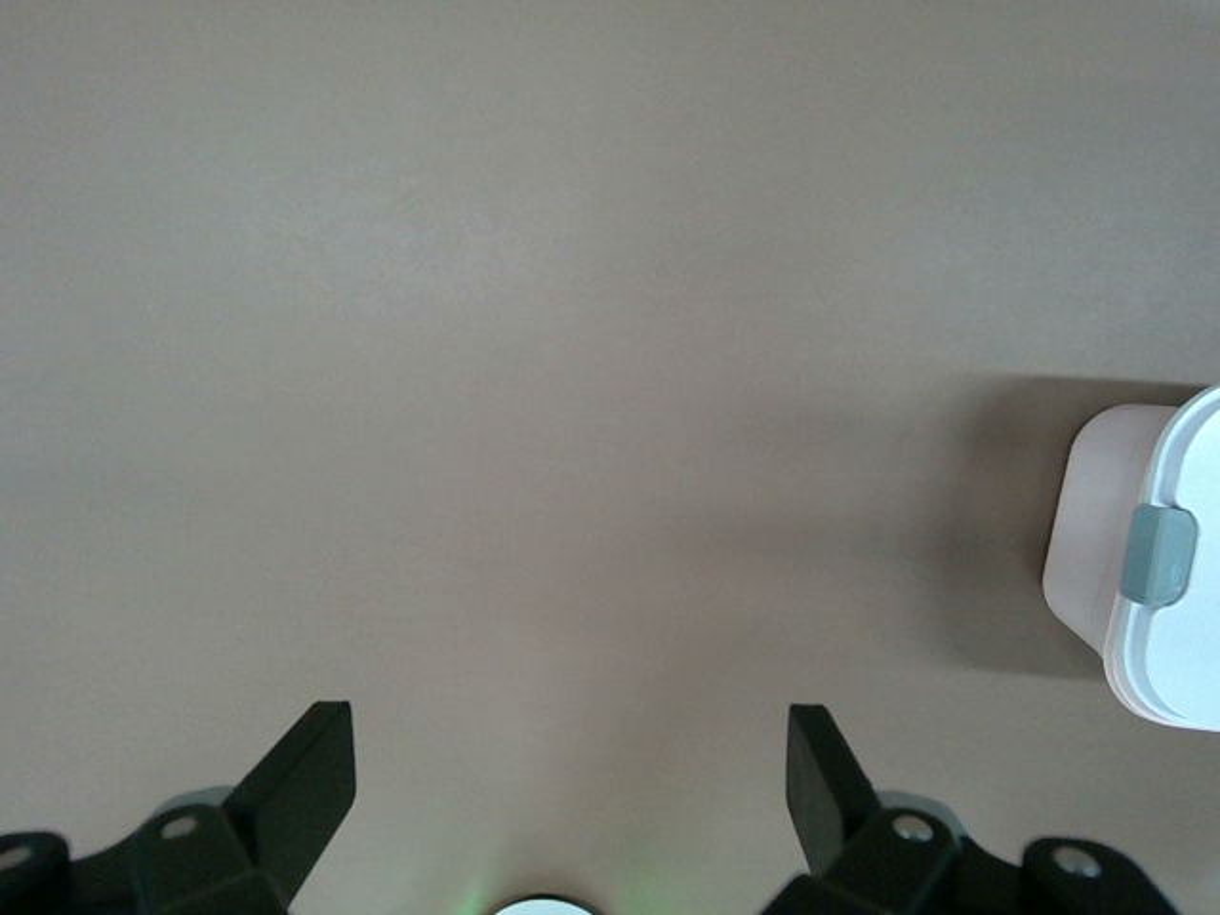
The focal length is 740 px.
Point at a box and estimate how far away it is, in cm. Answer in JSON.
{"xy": [1146, 570], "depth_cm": 47.3}
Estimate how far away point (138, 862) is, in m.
0.10
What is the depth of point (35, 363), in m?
0.61
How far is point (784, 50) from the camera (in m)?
0.56
